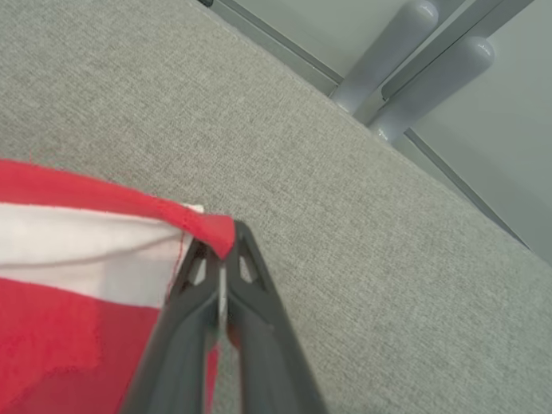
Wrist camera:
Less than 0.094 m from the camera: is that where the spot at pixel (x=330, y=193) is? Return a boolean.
false

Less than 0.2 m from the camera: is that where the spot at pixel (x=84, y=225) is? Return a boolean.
true

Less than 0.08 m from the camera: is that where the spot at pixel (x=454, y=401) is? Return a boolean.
false

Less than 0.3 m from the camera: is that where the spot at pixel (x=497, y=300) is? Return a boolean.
true

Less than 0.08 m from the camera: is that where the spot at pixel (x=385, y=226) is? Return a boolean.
false

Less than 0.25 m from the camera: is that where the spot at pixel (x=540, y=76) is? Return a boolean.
false

